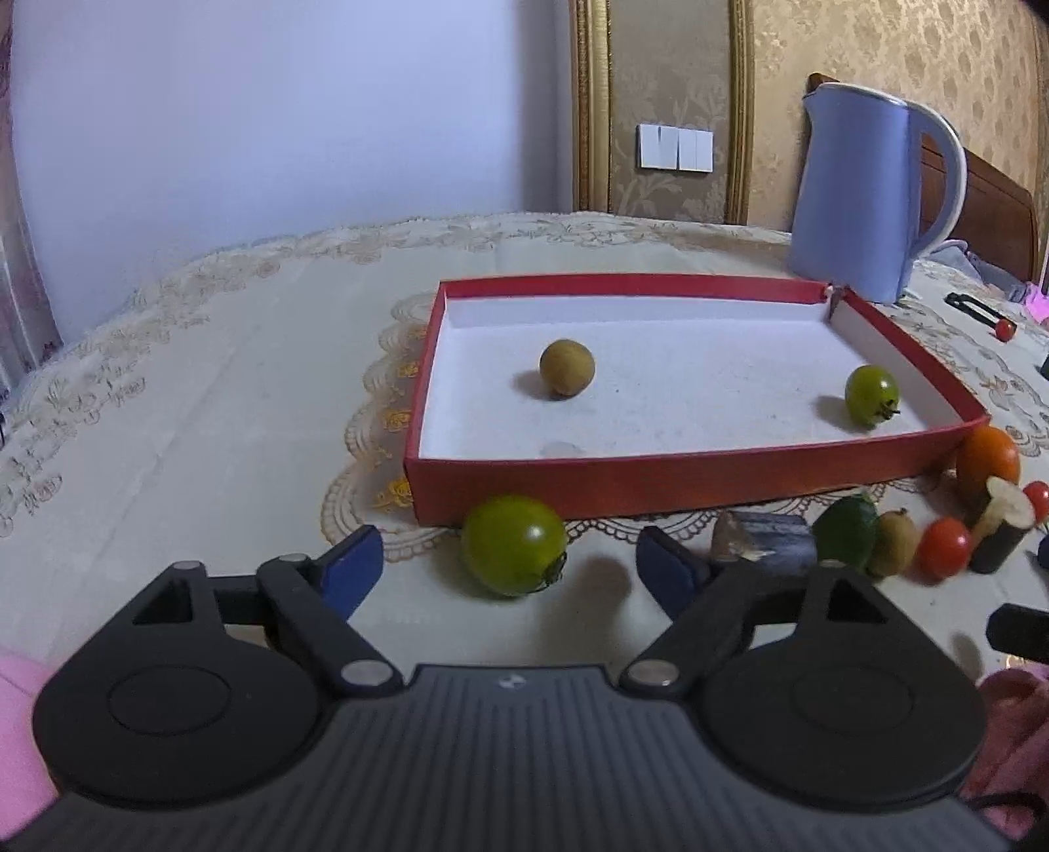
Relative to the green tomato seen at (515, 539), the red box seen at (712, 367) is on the right in the image.
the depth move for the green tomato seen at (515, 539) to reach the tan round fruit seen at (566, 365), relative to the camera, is farther
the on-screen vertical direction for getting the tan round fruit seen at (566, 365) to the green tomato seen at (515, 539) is down
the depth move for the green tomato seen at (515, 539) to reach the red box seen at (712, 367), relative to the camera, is farther
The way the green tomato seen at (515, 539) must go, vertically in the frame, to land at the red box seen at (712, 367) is up.
